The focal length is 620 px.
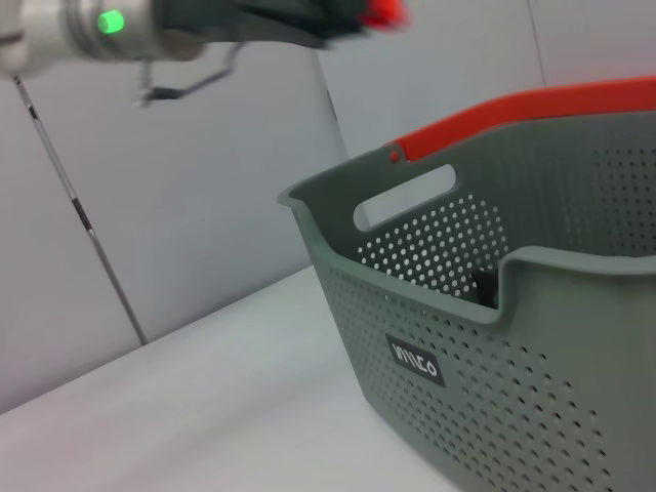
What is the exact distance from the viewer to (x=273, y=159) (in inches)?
34.91

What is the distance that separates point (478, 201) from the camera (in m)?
0.582

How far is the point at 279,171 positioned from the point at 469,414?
0.607 meters

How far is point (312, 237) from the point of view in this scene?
0.435 metres

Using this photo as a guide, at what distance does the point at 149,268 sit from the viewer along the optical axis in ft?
2.776

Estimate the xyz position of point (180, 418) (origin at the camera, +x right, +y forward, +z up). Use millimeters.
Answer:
(-154, 630, -173)

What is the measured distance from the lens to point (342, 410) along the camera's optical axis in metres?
0.549

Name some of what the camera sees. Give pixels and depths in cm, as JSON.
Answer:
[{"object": "red-rimmed container", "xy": [533, 108], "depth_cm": 54.7}]

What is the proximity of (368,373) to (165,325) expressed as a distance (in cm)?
47.6

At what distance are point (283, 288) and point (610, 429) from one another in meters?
0.652

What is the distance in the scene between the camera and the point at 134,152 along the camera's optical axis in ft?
2.649

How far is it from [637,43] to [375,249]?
0.258 meters

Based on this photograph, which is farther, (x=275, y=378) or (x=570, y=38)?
(x=275, y=378)

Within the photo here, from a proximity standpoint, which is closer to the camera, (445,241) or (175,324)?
(445,241)

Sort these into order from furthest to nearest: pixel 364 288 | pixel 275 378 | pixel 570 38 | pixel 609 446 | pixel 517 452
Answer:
pixel 275 378 > pixel 570 38 > pixel 364 288 > pixel 517 452 > pixel 609 446

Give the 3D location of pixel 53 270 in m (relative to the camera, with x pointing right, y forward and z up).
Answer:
(-0.357, 0.798, -0.028)

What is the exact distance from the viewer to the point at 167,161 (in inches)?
32.54

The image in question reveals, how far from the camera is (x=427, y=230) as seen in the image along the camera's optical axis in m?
0.570
